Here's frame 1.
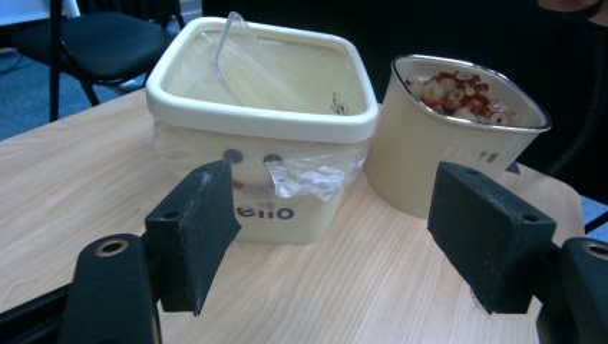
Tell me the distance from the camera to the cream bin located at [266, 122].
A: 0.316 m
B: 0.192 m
B
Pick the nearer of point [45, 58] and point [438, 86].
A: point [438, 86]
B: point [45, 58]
A
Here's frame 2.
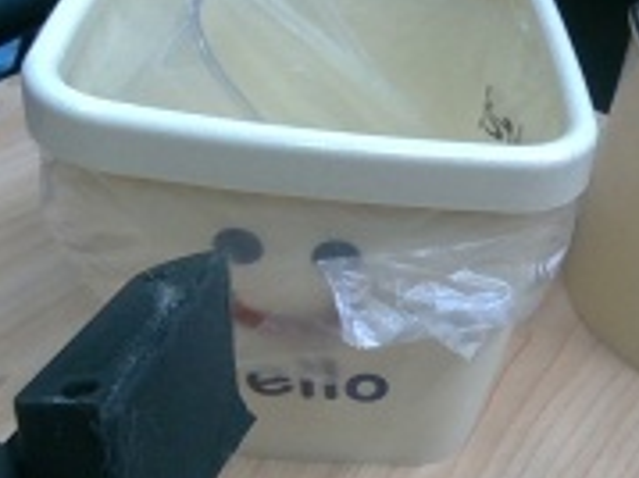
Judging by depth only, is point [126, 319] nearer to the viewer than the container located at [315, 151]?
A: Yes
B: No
A
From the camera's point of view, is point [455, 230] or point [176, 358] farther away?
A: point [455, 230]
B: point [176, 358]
A
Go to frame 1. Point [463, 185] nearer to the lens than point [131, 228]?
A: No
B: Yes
B
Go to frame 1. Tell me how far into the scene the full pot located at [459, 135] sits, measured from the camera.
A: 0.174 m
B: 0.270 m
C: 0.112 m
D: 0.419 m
B
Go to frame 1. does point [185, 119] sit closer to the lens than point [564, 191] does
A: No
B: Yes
B
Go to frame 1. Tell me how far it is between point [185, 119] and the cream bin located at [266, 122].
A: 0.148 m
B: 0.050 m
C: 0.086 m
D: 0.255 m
B
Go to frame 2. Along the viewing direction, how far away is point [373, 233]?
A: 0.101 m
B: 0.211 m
B
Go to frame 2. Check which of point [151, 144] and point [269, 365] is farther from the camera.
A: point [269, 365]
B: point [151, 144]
A
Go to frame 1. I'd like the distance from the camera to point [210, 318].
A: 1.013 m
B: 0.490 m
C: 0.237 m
C
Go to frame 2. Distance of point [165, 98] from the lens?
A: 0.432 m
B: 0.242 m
B
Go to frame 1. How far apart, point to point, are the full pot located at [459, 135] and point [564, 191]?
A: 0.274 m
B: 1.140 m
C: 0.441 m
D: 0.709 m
A
